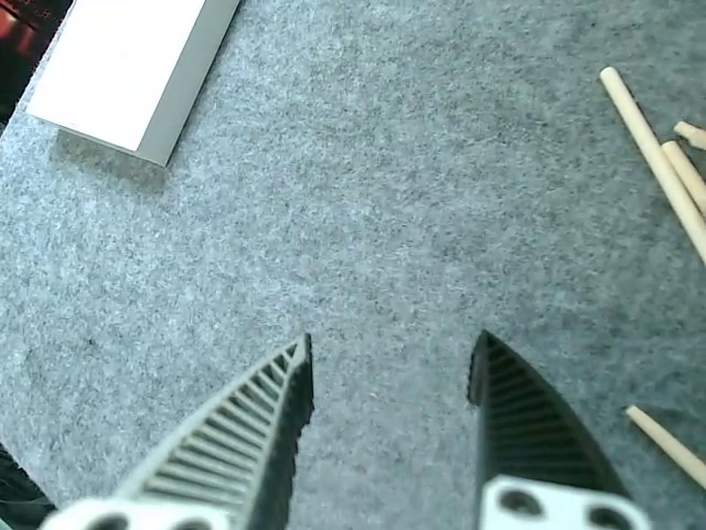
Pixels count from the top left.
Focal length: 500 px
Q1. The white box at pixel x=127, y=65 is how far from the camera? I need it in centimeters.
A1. 27.0 cm

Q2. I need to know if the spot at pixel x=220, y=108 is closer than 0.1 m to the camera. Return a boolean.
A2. false

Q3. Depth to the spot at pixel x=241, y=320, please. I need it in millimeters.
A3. 235 mm

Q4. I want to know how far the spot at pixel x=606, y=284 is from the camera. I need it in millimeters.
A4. 180 mm

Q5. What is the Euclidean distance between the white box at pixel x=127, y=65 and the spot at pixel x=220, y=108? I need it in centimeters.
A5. 5.6 cm

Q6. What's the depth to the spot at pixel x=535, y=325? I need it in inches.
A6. 7.3 in

